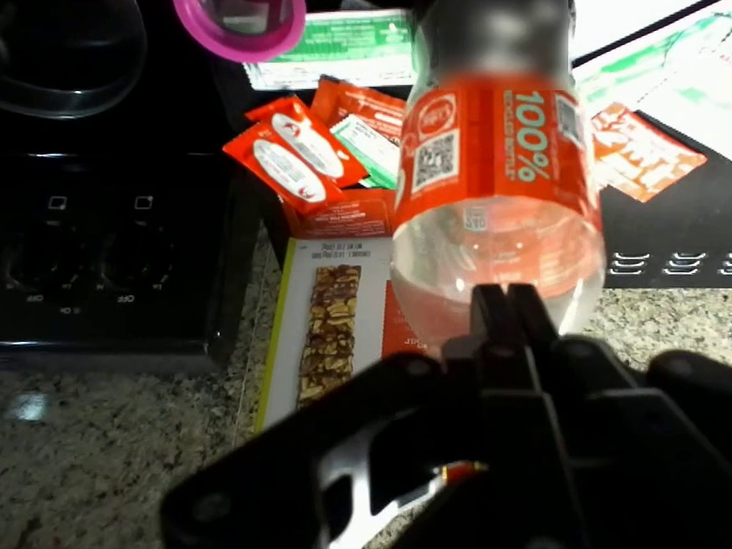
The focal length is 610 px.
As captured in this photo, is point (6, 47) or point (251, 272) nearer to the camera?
point (6, 47)

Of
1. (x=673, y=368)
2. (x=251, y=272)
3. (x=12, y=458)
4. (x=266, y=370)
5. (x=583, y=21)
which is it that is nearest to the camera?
(x=673, y=368)

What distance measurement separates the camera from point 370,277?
40.7cm

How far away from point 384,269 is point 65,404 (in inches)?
12.63

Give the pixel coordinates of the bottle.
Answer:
(499, 141)

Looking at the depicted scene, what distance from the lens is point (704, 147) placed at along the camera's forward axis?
34.4 cm

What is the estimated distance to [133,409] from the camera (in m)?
0.54

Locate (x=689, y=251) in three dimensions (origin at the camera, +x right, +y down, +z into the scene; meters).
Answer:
(0.231, -0.016, 0.425)

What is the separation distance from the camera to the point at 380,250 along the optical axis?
0.42m

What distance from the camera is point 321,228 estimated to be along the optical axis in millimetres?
424

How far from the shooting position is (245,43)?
27.0 centimetres

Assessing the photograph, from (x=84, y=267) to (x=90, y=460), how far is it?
0.511 feet

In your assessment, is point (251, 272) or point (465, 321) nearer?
point (465, 321)

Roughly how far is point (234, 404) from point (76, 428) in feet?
0.43

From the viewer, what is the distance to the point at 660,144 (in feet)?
1.12

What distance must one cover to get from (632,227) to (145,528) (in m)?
0.39

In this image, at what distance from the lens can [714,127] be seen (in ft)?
1.08

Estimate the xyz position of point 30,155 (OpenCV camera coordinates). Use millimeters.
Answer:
(-294, -105, 556)
